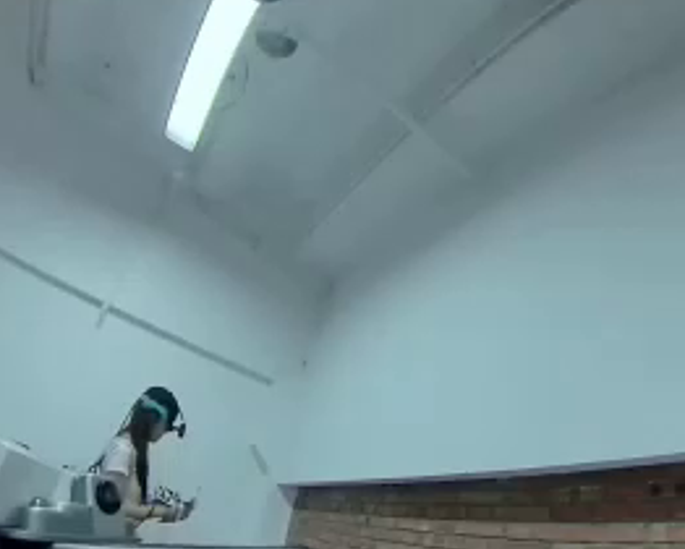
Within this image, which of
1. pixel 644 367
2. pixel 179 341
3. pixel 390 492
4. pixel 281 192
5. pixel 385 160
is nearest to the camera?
pixel 644 367

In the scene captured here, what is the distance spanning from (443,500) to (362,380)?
923mm

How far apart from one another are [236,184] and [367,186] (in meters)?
1.038

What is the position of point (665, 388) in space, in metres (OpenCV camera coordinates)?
(0.787, 0.244, 0.735)

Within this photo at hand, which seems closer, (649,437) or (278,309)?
(649,437)

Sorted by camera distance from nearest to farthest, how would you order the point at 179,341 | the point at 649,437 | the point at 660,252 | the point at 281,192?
the point at 649,437 < the point at 660,252 < the point at 179,341 < the point at 281,192

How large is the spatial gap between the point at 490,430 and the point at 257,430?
2.019 meters

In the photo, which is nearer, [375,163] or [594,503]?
[594,503]

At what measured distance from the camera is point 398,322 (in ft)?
7.035

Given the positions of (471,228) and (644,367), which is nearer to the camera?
(644,367)

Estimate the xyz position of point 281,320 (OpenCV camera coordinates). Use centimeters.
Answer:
(-50.1, 35.8, 325.4)

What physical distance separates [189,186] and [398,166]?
171.1 centimetres

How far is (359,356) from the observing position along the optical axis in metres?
2.348

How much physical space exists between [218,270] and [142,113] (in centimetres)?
127.0

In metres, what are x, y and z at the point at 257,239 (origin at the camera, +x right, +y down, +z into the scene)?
(-0.716, -0.305, 3.489)

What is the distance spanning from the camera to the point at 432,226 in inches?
96.86

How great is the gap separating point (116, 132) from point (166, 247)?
0.992m

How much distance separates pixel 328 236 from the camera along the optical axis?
125.75 inches

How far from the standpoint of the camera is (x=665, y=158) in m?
1.148

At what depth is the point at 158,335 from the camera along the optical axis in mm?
2737

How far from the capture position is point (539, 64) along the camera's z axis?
1.768m

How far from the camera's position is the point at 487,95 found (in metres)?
2.004

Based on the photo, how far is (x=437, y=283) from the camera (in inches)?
79.35
